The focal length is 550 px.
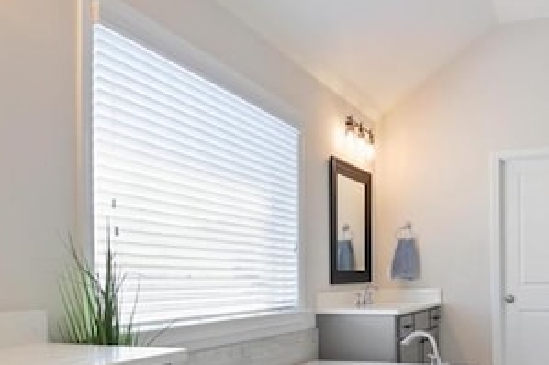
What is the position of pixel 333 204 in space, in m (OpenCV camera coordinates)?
(0.40, 0.15, 3.64)

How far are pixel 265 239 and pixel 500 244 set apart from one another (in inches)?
74.6

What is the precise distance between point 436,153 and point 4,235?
3.14 m

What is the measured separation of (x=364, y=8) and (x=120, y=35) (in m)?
1.49

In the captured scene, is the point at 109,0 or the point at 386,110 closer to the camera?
the point at 109,0

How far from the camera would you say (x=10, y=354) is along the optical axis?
1538 mm

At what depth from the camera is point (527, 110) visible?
3873mm

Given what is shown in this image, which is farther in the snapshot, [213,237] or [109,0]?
[213,237]

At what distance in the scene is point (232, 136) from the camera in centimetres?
281

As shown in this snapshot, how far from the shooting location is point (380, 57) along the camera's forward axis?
12.3 feet

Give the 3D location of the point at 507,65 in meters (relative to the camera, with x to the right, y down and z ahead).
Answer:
(1.74, -0.88, 4.00)

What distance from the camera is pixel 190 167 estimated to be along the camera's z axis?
2.54 metres

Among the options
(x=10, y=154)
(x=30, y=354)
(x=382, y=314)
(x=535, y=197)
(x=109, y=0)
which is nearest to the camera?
(x=30, y=354)

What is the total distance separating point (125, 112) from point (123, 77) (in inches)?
5.0

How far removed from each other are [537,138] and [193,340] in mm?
2838

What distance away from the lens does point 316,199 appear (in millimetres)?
3503

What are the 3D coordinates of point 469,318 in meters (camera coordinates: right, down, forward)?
(1.45, 1.01, 3.84)

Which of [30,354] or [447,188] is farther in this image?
[447,188]

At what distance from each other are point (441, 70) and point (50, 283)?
3.30 m

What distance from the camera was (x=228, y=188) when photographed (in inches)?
109

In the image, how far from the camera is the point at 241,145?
2869mm

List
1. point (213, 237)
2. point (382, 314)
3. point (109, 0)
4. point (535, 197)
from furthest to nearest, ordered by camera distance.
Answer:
1. point (535, 197)
2. point (382, 314)
3. point (213, 237)
4. point (109, 0)

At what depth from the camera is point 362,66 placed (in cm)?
374
